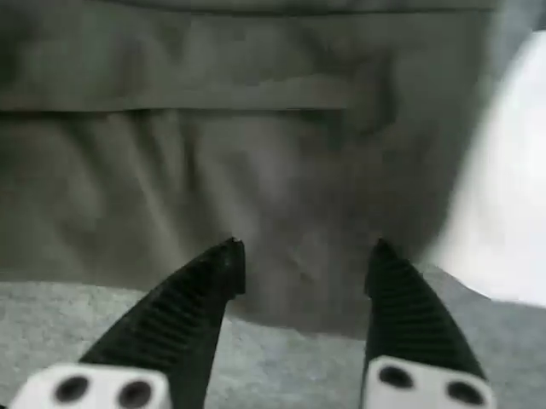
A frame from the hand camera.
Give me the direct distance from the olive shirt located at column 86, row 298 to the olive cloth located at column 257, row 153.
4.6 inches

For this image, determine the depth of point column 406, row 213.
5.7 inches

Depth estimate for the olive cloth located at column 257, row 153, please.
5.7 inches

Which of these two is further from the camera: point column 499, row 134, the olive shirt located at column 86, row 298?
the olive shirt located at column 86, row 298

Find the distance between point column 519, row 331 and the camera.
7.4 inches

